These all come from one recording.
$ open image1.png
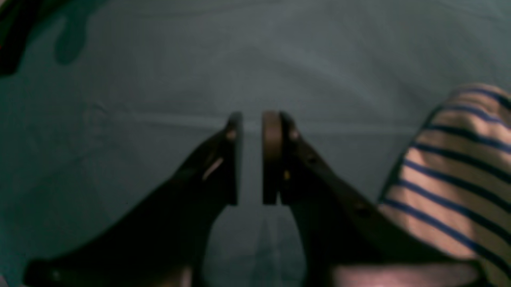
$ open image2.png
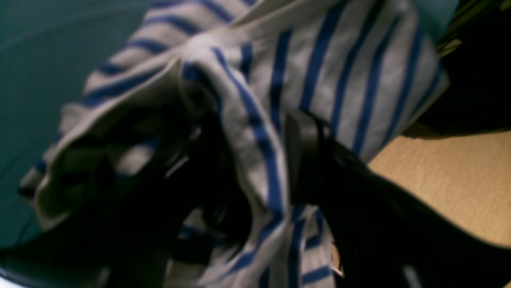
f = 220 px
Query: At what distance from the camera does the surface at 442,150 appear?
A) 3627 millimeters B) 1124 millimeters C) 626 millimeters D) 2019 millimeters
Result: B
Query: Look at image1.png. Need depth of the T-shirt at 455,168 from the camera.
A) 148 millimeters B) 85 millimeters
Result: A
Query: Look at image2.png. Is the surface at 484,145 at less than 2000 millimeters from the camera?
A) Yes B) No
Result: A
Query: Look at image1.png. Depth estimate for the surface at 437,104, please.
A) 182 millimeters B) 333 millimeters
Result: A
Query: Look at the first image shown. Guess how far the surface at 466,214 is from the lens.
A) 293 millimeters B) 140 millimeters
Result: B
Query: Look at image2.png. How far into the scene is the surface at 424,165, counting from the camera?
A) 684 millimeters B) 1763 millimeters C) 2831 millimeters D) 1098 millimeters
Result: D
